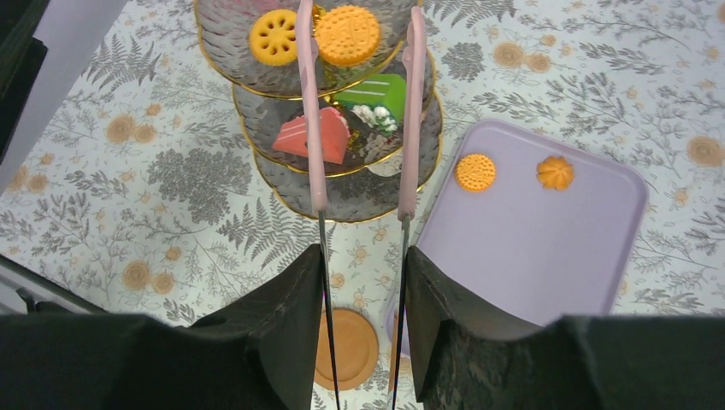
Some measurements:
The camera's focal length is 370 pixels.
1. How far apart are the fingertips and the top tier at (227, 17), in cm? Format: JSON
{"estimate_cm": 21.8}
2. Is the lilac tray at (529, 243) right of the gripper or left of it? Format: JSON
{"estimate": "right"}
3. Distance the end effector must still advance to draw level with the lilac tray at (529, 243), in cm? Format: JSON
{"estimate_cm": 16.6}
